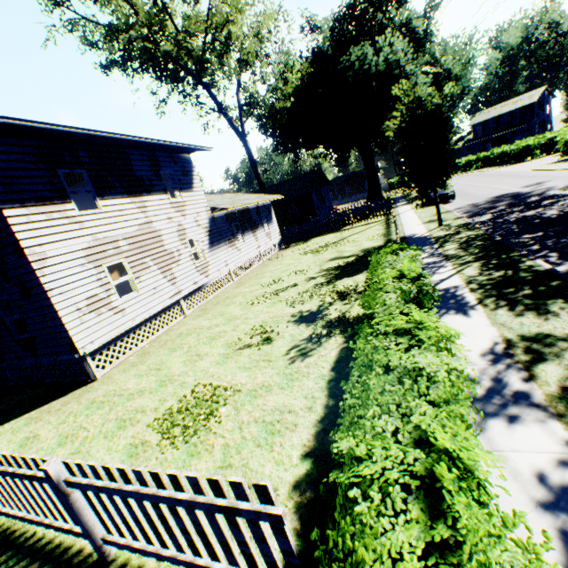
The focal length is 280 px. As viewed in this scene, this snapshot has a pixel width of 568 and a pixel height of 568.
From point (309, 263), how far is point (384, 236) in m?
5.28

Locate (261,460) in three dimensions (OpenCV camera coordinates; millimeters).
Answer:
(-365, 2845, 4586)

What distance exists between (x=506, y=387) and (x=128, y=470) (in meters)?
5.29

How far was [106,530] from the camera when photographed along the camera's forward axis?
146 inches

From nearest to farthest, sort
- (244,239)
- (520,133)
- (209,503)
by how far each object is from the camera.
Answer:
1. (209,503)
2. (244,239)
3. (520,133)

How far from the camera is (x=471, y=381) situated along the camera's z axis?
95.7 inches

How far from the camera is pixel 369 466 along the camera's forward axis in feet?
7.00

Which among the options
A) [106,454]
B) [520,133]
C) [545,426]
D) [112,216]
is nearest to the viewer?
[545,426]

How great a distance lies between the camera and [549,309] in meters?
5.90

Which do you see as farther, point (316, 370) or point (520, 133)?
point (520, 133)

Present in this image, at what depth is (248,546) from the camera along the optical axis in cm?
273

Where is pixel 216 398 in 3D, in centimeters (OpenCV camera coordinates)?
(-156, 265, 660)

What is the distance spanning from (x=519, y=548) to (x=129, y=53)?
36567 mm

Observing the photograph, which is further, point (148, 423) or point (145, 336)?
point (145, 336)

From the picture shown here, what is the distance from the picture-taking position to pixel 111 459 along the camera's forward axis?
5691 millimetres

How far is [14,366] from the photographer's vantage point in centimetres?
1135

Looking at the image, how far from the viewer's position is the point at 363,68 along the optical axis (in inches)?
1202

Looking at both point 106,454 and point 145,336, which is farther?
point 145,336

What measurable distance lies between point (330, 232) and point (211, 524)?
26.2 m

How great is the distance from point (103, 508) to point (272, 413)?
2.88 metres

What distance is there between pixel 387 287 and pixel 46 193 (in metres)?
11.0

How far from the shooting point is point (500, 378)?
181 inches

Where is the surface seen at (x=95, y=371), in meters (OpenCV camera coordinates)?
(-6.47, 3.00, 9.75)
